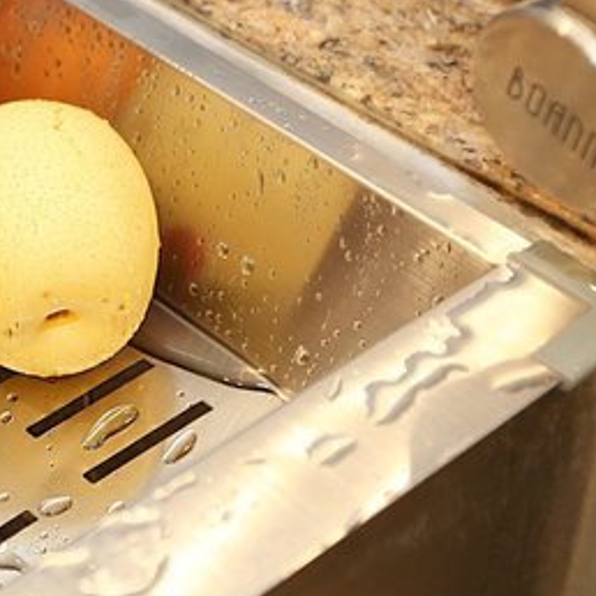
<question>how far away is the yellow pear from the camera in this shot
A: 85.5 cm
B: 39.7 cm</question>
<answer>A</answer>
